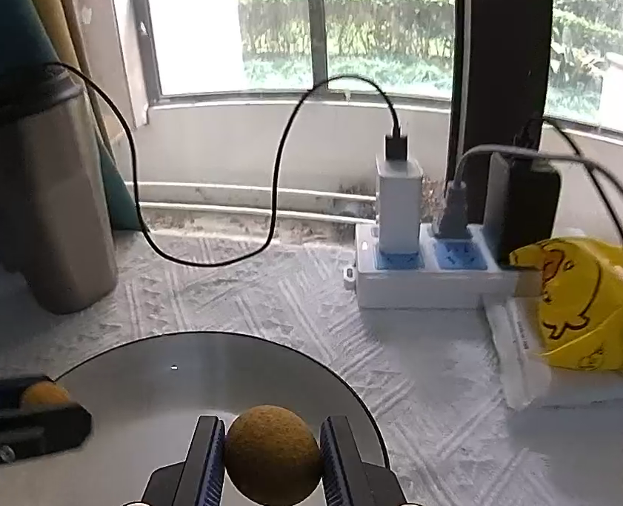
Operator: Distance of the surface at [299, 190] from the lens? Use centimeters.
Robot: 189.0
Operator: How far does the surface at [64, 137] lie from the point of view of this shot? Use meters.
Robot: 0.243
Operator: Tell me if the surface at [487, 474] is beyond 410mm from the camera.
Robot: no
